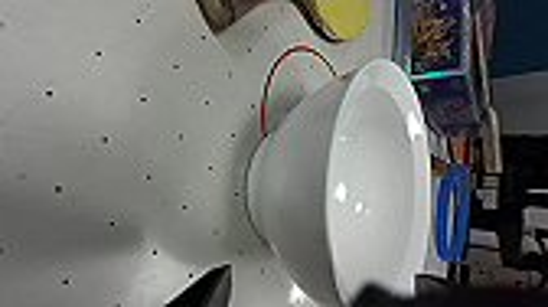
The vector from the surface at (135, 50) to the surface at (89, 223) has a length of 8 centimetres.
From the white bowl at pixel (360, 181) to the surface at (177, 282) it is 14 centimetres.
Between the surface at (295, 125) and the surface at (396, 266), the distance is 12 centimetres.
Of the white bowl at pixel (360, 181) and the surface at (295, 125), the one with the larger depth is the white bowl at pixel (360, 181).
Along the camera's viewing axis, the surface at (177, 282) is 15 centimetres out.
